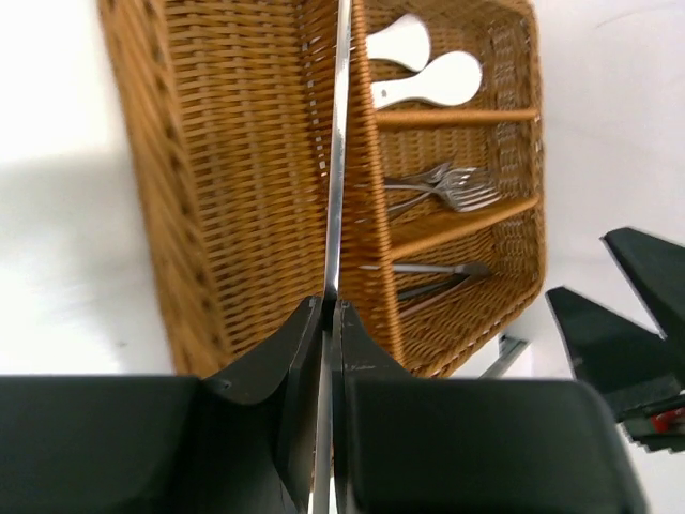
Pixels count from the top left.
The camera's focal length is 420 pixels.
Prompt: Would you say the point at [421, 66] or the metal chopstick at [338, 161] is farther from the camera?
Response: The point at [421, 66]

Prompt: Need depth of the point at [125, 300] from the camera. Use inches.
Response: 8.1 in

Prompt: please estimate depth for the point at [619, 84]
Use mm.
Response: 441 mm

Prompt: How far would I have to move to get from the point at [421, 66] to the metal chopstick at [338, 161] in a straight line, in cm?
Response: 24.6 cm

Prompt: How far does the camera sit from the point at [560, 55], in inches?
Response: 18.5 in

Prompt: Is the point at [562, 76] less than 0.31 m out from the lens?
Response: No

